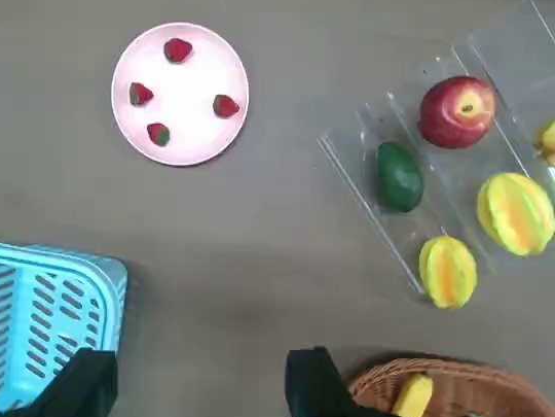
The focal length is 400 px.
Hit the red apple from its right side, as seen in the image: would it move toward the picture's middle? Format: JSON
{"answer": "yes"}

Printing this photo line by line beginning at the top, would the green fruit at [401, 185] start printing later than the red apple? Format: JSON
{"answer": "yes"}

